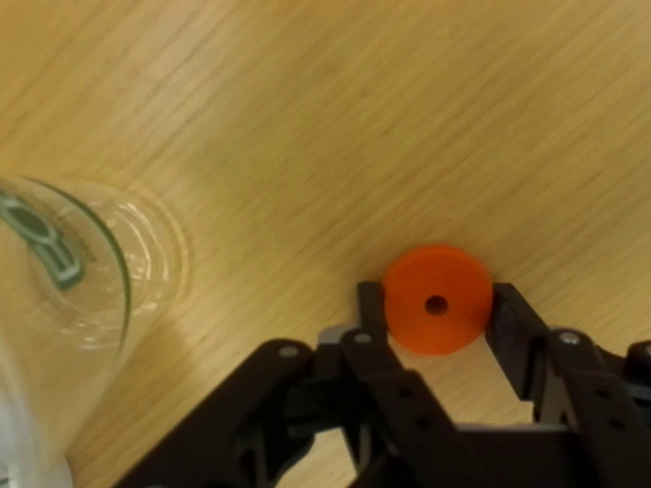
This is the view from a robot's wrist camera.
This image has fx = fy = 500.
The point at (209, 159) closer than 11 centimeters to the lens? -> No.
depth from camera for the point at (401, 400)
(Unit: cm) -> 9 centimeters.
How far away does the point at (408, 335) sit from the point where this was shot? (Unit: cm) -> 16 centimeters.
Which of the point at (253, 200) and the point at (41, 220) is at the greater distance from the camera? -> The point at (253, 200).
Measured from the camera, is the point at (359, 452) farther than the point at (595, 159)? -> No.
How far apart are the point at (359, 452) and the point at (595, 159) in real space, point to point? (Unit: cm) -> 12 centimeters.
